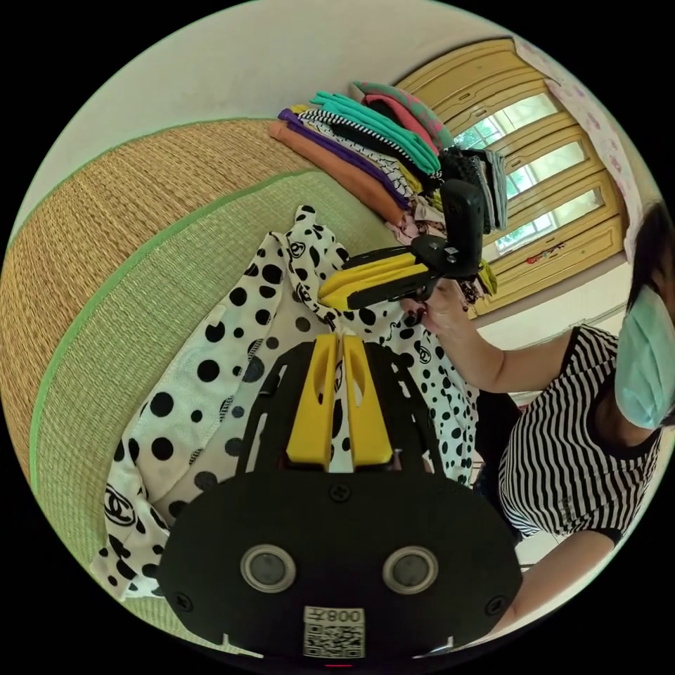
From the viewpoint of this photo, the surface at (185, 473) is 128 millimeters away.
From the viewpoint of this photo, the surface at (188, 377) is 160 millimeters away.
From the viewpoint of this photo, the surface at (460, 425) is 444 millimeters away.
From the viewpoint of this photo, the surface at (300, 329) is 265 millimeters away.
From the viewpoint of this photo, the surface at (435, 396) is 422 millimeters away.
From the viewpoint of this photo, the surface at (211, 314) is 192 millimeters away.
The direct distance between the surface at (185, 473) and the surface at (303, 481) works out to 179 millimeters.
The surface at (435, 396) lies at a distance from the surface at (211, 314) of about 461 millimeters.
